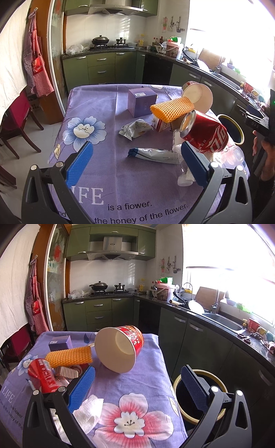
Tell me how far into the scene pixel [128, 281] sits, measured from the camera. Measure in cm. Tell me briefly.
That's 212.5 centimeters.
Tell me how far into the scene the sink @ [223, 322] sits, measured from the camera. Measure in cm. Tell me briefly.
That's 74.6 centimeters.
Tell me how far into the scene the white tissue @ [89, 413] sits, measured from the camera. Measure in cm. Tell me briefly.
That's 14.3 centimeters.
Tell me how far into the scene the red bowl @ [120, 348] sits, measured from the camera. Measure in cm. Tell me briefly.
That's 36.3 centimeters.
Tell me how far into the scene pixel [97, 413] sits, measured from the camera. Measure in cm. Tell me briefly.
That's 15.2 centimeters.
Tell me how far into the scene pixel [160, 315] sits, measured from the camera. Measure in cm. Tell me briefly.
That's 114.0 centimeters.
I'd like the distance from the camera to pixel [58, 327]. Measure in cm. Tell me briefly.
I'd say 129.3 centimeters.
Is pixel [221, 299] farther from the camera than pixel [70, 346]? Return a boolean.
true
